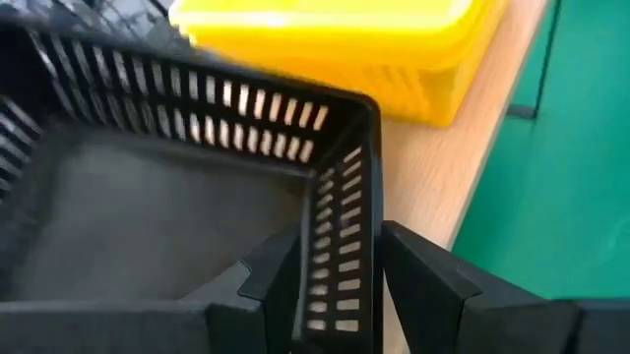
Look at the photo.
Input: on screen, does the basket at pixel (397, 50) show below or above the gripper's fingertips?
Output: The basket at pixel (397, 50) appears above the gripper's fingertips in the picture.
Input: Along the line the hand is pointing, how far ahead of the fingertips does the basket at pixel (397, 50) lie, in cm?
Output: The basket at pixel (397, 50) lies ahead of the gripper tips, along the gripper axis, by 2.0 cm.
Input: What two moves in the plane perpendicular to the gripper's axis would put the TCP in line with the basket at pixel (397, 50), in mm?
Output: The alignment correction needed for the basket at pixel (397, 50) in the gripper's frame is 17 mm to the right and 60 mm up.
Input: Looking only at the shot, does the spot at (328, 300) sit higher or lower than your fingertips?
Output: The spot at (328, 300) is lower in the shot.
